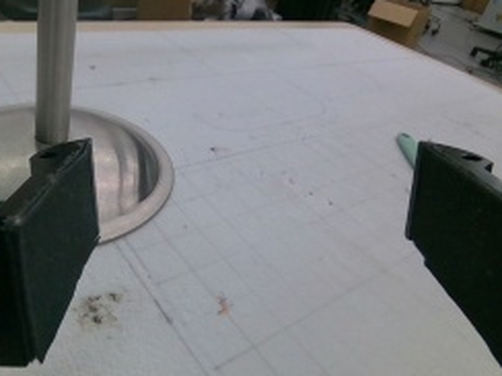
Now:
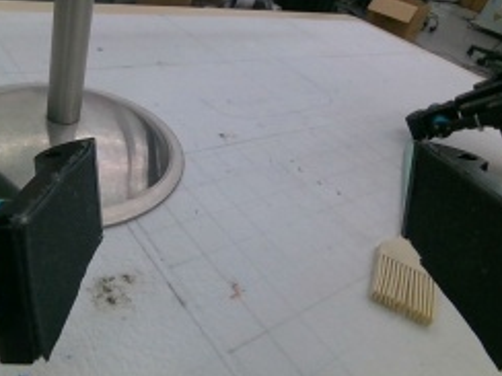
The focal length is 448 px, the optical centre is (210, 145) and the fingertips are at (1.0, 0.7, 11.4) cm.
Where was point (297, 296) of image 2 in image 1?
[285, 310]
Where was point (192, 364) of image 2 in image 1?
out of view
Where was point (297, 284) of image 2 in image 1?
[285, 297]
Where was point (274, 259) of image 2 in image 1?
[263, 273]
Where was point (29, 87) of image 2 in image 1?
[21, 108]
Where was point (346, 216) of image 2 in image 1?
[338, 227]
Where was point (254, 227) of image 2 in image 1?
[243, 240]
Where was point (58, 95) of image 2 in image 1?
[45, 113]
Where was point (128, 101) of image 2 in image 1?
[119, 118]
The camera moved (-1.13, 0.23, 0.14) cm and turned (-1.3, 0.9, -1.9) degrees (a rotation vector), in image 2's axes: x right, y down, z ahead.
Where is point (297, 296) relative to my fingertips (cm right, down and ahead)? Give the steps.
Same point in image 1: (285, 310)
Lens distortion: small
With the camera's turn undone = (285, 310) rotated by (1.3, -0.9, 1.9) degrees = (272, 300)
Disparity in x = 272 - 297 = -25 px
Pixels from centre = 272 - 210 = 62 px
Depth = (focal length * move right - pixels from centre * move ahead) / disparity = (448 * (-1.13) - 62 * 0.14) / (-25) = (-506.24 - 8.68) / (-25) = -514.92 / (-25) = 20.6 cm
Right of the camera = (x - centre x) * depth / focal length = (297 - 210) * 20.6 / 448 = 4.0 cm
Down from the camera = (y - centre y) * depth / focal length = (296 - 145) * 20.6 / 448 = 6.9 cm
From the fingertips = (right, down, depth) - fingertips = (4.0, 6.9, 20.6) - (1.0, 0.7, 11.4) = (3.0, 6.2, 9.2) cm
Between the fingers? no
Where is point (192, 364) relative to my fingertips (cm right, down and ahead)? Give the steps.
Same point in image 1: out of view, so can't triangulate
Depth by eye ~ 17.1 cm
Right of the camera = (x - centre x) * depth / focal length = (192 - 210) * 17.1 / 448 = -0.7 cm
Down from the camera = (y - centre y) * depth / focal length = (364 - 145) * 17.1 / 448 = 8.4 cm
From the fingertips = (right, down, depth) - fingertips = (-0.7, 8.4, 17.1) - (1.0, 0.7, 11.4) = (-1.7, 7.7, 5.7) cm
Between the fingers? no
